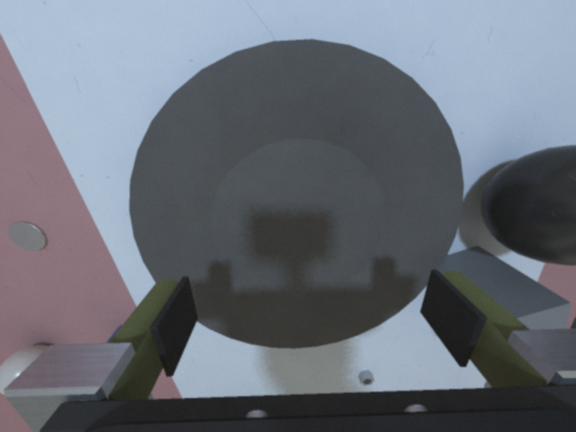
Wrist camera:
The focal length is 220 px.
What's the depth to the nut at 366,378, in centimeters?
Its depth is about 22.4 cm.

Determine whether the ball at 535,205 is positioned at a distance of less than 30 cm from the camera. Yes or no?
Yes.

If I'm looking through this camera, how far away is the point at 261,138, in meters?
The camera is 0.132 m from the point at 261,138.

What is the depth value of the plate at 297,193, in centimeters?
Estimated at 14.8 cm.

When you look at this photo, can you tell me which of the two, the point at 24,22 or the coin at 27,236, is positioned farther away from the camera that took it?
The coin at 27,236, I'd say.

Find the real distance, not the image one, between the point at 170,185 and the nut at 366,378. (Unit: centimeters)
25.1 cm or so.

